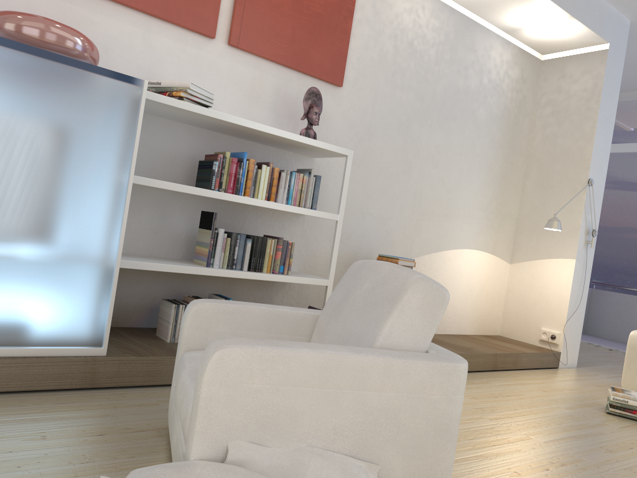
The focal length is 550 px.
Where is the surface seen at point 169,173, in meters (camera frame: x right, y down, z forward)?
(-0.97, -0.42, 3.58)

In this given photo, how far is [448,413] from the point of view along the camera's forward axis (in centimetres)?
182

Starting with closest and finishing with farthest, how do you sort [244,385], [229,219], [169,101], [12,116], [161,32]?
1. [244,385]
2. [12,116]
3. [169,101]
4. [161,32]
5. [229,219]

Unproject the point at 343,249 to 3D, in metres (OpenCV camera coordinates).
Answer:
(0.20, 0.08, 4.53)

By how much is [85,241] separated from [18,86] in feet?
2.45

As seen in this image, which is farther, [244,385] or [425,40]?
[425,40]

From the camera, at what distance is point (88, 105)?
2607 millimetres

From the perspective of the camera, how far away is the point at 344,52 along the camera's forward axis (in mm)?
4304

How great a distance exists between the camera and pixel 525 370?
5.05m

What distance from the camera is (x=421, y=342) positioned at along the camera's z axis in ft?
6.30

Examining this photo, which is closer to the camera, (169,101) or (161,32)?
(169,101)

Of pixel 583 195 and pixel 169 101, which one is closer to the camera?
pixel 169 101

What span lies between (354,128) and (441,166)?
3.67 ft

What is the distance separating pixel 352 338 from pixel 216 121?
185cm

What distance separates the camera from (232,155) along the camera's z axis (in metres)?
3.58

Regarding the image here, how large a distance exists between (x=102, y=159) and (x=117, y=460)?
1.40 m

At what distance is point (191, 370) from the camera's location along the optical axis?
6.49 ft

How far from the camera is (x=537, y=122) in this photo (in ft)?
19.5

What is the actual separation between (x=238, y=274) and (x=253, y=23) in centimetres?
174

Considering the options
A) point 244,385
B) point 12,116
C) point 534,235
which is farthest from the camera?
point 534,235

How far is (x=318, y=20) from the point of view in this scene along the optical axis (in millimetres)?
4126

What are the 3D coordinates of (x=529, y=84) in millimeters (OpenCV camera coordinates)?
(2253, -1642, 5885)

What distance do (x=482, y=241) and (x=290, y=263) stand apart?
8.77 ft
